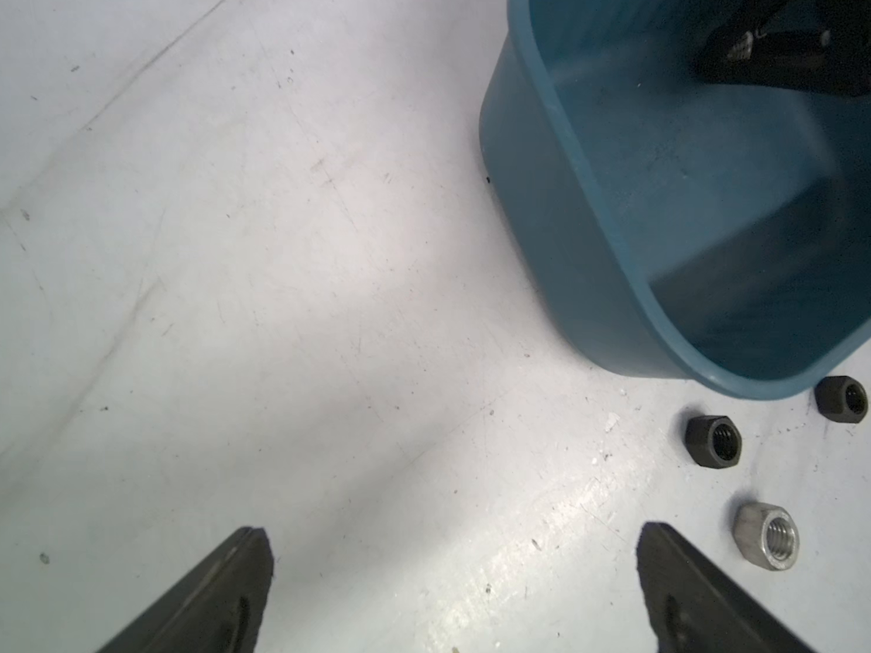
Question: From the wrist camera's view, on which side of the gripper, left or right, could another object sit without sharing the silver nut at 764,531's side?
Answer: Left.

Question: In the camera image, does the silver nut at 764,531 fail to be on the gripper's right?
Answer: No.

